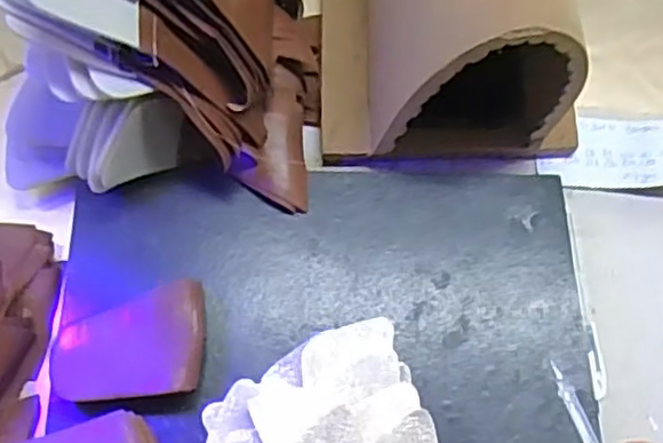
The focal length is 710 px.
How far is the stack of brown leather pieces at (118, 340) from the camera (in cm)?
39.7
